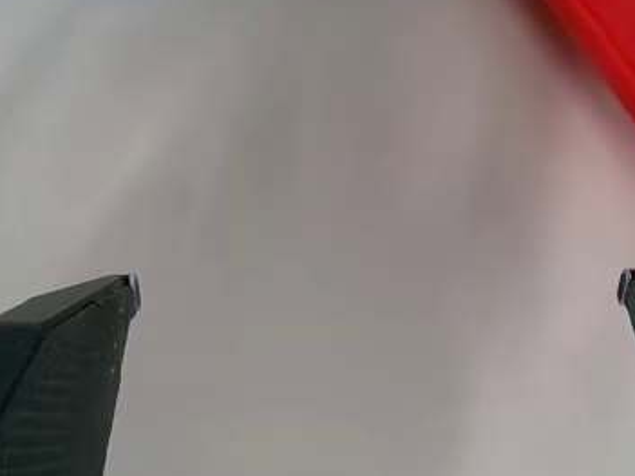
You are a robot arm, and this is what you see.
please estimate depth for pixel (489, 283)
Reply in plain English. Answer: It's roughly 0.170 m from the lens.
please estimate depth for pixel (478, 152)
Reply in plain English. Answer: It's roughly 0.188 m from the lens.
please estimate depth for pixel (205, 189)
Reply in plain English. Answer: It's roughly 0.179 m from the lens.
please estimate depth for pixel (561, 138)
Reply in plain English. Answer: It's roughly 0.190 m from the lens.
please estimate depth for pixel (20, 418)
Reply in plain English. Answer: It's roughly 0.067 m from the lens.
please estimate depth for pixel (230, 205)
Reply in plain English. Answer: It's roughly 0.177 m from the lens.
